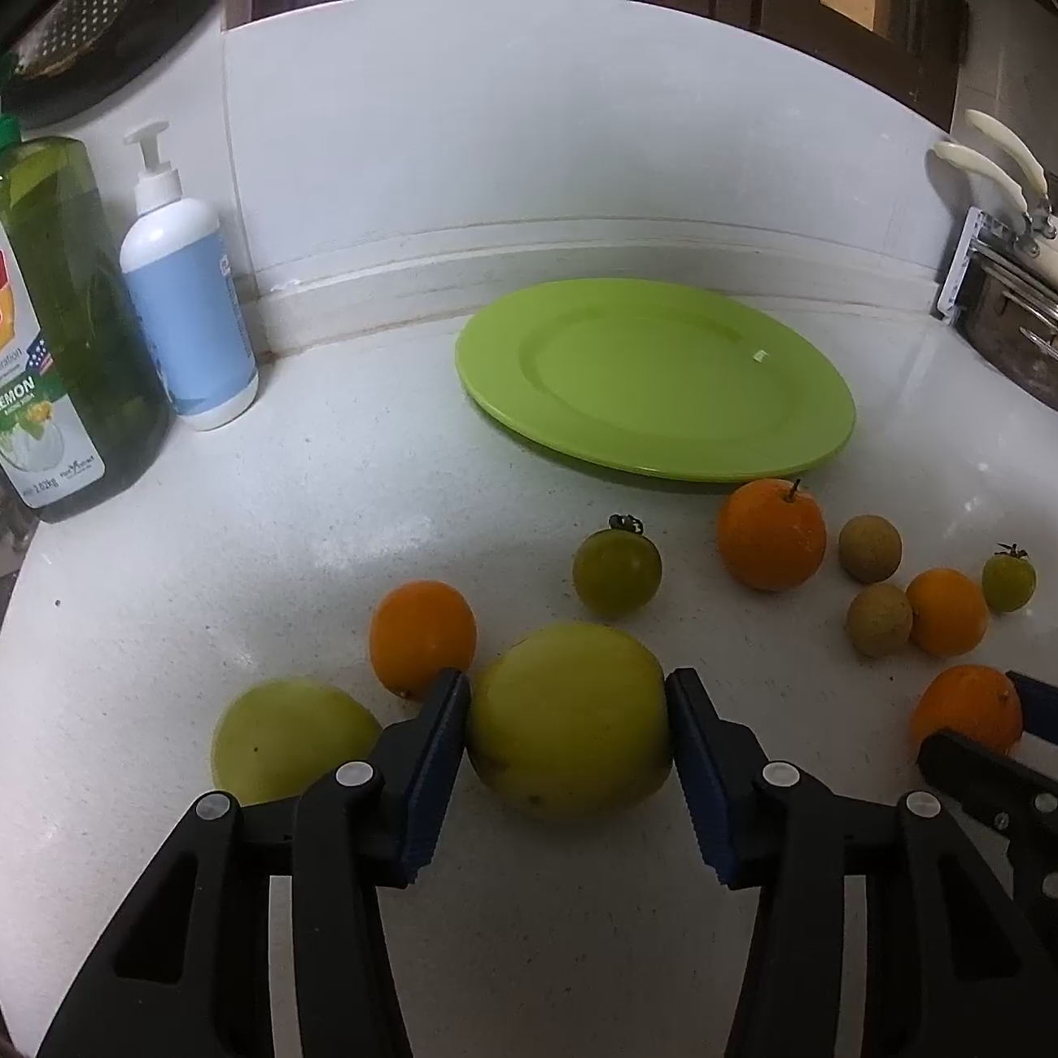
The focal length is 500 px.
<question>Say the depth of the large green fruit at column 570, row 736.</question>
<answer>about 9.6 cm</answer>
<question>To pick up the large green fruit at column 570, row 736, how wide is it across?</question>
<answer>about 4.4 cm</answer>
